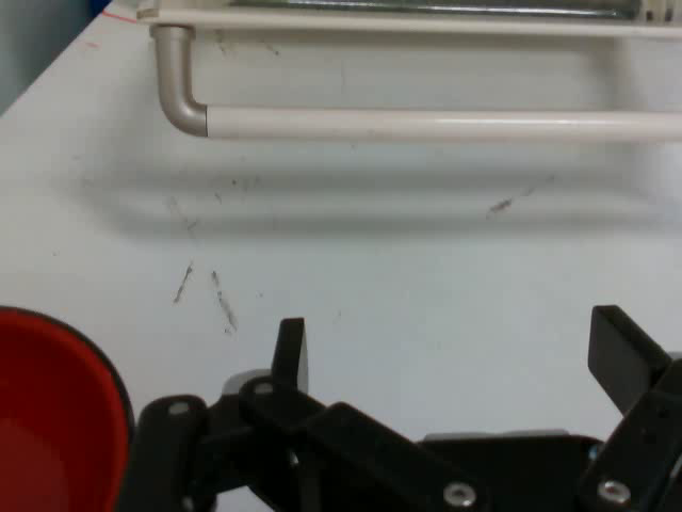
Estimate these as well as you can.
Could you estimate how far the pale bar @ (x=426, y=124) is from the camera? I need it in metres. Answer: That's 0.310 m.
Find the distance between pixel (x=236, y=159) and the camera. I need it in metres. Answer: About 0.442 m from the camera.
Who is nearer to the camera, pixel (x=57, y=452) or pixel (x=508, y=323)? Answer: Pixel (x=57, y=452) is closer to the camera.
depth of pixel (x=77, y=470)
I need it in metres. Answer: About 0.300 m.
Is pixel (x=459, y=299) farther from the camera than pixel (x=559, y=142)? Reply YES or NO. Answer: YES
